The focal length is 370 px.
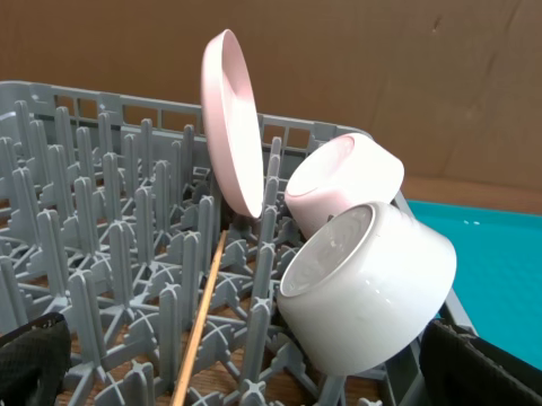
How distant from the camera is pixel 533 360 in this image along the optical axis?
31.4cm

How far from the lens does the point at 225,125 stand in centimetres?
28.2

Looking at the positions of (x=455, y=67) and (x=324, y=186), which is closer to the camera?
(x=324, y=186)

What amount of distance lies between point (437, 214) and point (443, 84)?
0.674ft

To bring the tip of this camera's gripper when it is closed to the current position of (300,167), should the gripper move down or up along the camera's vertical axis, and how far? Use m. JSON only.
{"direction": "up", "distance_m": 0.069}

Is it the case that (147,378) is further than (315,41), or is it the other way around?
(315,41)

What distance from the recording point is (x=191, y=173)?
0.46m

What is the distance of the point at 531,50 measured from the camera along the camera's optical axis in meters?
0.54

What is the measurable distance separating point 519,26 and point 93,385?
0.65 metres

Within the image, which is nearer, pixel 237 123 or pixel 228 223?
pixel 228 223

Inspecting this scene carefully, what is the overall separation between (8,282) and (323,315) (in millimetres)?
190

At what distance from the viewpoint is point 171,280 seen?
306mm

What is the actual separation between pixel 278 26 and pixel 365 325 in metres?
0.46

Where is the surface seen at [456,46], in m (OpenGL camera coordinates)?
(0.263, 0.222, -0.536)

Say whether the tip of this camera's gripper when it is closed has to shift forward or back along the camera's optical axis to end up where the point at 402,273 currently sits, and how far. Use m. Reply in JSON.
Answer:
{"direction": "forward", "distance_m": 0.099}

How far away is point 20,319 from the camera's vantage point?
23.0 cm

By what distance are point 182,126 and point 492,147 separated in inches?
19.52

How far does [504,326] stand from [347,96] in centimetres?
37.1

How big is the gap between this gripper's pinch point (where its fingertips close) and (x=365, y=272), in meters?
0.11

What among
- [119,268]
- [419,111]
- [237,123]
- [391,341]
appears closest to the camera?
[391,341]

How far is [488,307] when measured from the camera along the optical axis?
0.36 metres

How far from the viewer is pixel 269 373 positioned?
256mm

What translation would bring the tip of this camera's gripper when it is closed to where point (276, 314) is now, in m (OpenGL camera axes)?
(0.011, -0.056, -0.204)

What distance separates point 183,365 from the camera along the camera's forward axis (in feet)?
0.76

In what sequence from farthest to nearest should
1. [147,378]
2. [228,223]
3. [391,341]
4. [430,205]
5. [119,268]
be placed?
1. [430,205]
2. [228,223]
3. [119,268]
4. [147,378]
5. [391,341]

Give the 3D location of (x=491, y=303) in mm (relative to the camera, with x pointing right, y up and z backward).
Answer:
(215, -99, -369)

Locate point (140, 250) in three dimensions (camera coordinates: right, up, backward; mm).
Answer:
(-117, -43, -322)
